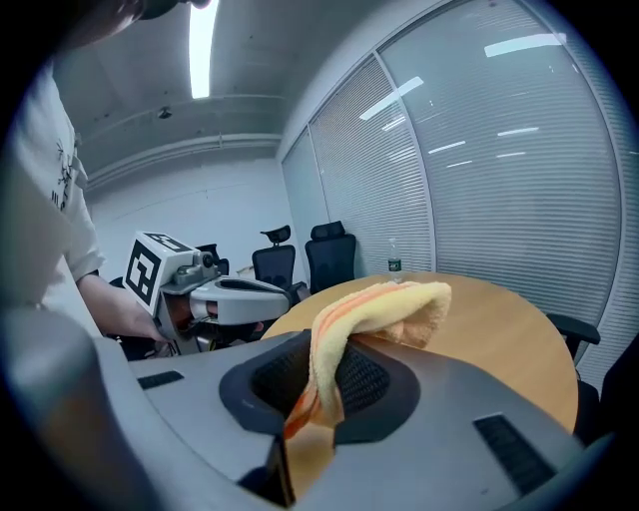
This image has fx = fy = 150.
Between the spot at (200, 344) and the cloth located at (371, 304), the lens is nearest to the cloth located at (371, 304).
Relative to the camera, the spot at (227, 310) sits at a depth of eleven centimetres.
The difference in camera distance, the spot at (280, 219) minus the spot at (378, 190), is one hundred sixty-two centimetres.
The nearer to the camera, of the spot at (445, 164) and the spot at (282, 127), is the spot at (445, 164).
The distance of the cloth located at (371, 304) from the spot at (200, 344) is about nineteen centimetres.
The photo places the spot at (399, 141) at a depth of eighty centimetres.
